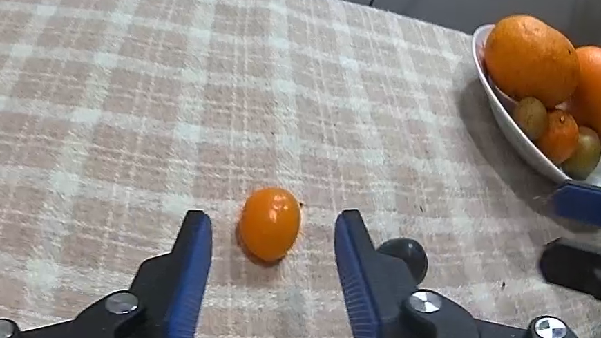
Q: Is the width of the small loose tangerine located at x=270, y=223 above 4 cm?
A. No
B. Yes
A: A.
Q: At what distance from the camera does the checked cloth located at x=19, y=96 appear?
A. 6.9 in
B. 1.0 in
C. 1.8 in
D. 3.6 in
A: A.
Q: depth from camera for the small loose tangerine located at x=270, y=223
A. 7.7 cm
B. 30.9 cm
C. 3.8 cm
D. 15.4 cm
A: D.
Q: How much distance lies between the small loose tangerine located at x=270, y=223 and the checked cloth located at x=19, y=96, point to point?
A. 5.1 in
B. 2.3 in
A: A.
